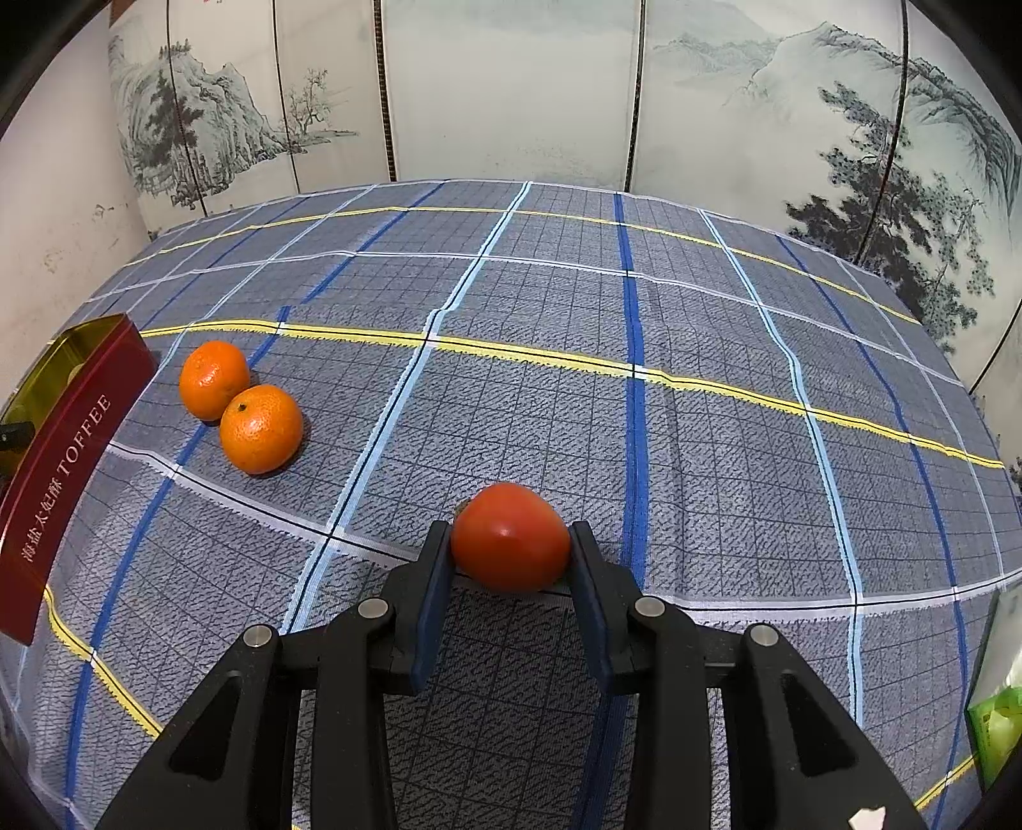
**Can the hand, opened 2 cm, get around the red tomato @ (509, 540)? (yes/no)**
no

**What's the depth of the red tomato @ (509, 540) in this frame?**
10.0 cm

